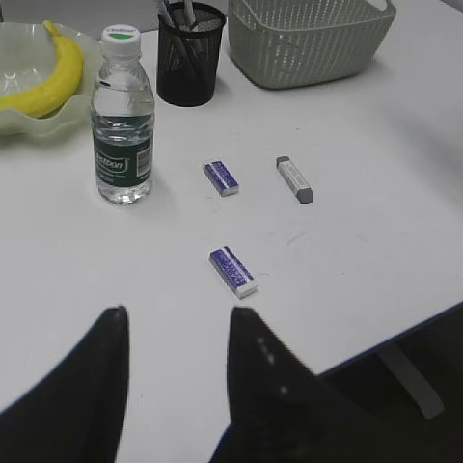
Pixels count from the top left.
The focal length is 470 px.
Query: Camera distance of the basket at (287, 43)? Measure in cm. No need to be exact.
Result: around 58 centimeters
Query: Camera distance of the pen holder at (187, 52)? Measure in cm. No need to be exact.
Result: around 56 centimeters
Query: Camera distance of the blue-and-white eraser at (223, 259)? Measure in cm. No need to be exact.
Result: around 43 centimeters
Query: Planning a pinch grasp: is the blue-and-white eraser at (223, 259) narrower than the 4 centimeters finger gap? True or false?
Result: true
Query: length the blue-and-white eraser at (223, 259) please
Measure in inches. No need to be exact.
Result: around 2 inches
